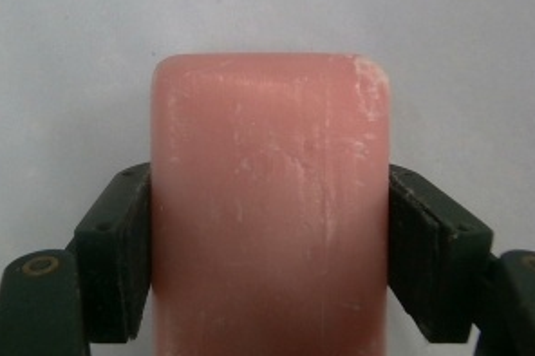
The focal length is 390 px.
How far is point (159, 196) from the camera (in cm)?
7.6
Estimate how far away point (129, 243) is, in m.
0.069
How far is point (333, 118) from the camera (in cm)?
7.2
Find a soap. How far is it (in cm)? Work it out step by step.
Position in the image: (268, 121)
Edges: (152, 221), (385, 221)
Apparent span = 385 - 152 = 233 px
Real span ~ 4.6 cm
Distance = focal length * real span / apparent span = 390 * 4.6 / 233 = 7.7 cm
